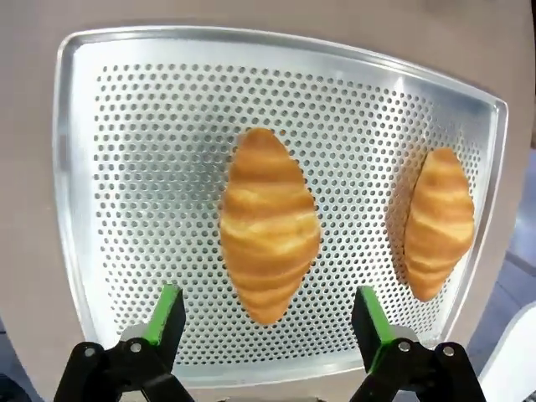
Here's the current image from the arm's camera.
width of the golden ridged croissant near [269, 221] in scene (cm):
6.5
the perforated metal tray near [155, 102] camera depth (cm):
18.7
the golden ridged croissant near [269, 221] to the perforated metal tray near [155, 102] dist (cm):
11.1
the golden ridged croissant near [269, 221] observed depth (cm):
18.2
